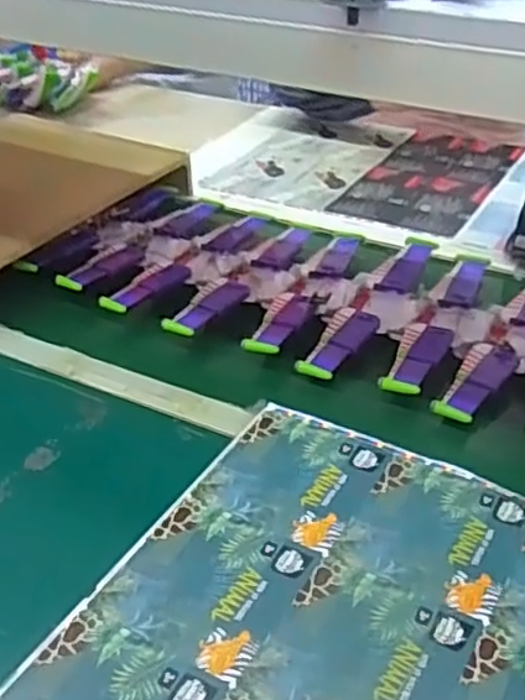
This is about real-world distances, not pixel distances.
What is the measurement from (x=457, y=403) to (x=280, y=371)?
0.676 ft

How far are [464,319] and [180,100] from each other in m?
1.087

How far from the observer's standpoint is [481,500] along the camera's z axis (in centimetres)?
67.0

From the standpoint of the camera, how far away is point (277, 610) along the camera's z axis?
0.573 metres

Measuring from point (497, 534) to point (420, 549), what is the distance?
7.0cm

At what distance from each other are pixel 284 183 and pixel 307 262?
30.7 centimetres

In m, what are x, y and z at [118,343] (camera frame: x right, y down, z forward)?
(-0.167, -0.004, 0.909)

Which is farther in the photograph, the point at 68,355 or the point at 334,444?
the point at 68,355

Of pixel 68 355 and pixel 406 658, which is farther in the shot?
pixel 68 355

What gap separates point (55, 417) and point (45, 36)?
0.770 metres

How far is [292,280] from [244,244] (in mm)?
108

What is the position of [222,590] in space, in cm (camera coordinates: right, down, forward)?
(-3.2, 19.3, 58.9)

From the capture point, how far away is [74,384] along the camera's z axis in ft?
2.643

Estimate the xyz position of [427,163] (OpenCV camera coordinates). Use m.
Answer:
(0.272, -0.295, 1.337)

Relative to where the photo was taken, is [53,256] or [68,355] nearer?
[68,355]

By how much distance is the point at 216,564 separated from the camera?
2.007 feet

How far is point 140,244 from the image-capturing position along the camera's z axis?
3.438 feet

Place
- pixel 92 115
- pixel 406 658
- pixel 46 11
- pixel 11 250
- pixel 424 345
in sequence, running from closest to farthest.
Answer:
1. pixel 406 658
2. pixel 424 345
3. pixel 11 250
4. pixel 46 11
5. pixel 92 115

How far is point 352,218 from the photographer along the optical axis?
3.759ft

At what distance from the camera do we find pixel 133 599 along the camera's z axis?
1.917 feet

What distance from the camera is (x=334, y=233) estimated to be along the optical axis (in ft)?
3.563

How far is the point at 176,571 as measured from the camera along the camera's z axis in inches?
23.88

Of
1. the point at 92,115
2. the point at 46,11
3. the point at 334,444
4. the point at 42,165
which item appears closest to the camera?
the point at 334,444
